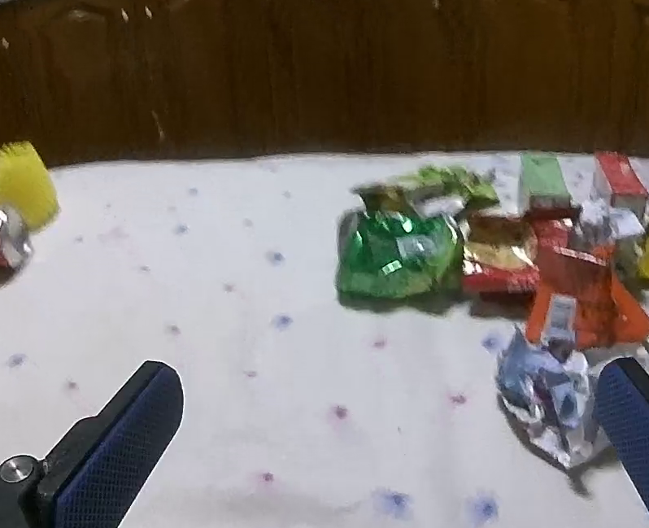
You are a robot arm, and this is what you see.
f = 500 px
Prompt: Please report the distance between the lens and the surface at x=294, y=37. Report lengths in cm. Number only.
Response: 143.1

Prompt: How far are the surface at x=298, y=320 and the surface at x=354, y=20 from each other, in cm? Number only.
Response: 144.5

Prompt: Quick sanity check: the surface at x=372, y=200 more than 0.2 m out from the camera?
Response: Yes

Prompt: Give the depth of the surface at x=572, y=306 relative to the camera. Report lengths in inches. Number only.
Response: 9.9

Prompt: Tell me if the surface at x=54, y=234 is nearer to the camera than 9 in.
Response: No

